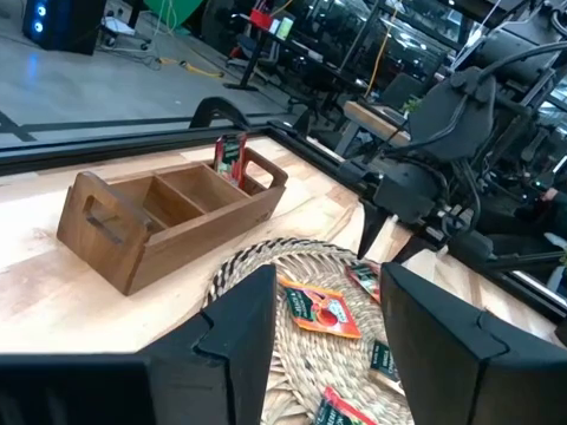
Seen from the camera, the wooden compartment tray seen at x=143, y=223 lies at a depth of 26 centimetres.
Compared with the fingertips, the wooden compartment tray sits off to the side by 11 centimetres to the left.
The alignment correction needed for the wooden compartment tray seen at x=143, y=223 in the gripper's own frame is 11 centimetres to the left and 4 centimetres down.
